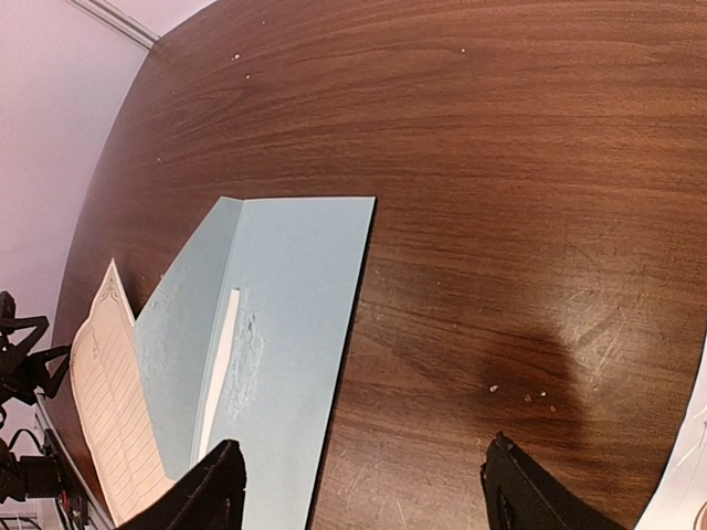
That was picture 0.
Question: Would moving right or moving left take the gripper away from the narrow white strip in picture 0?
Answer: right

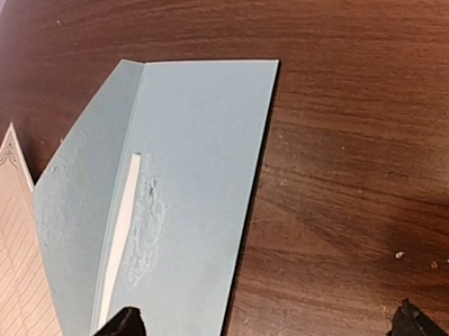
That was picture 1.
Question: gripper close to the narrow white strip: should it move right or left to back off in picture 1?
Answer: right

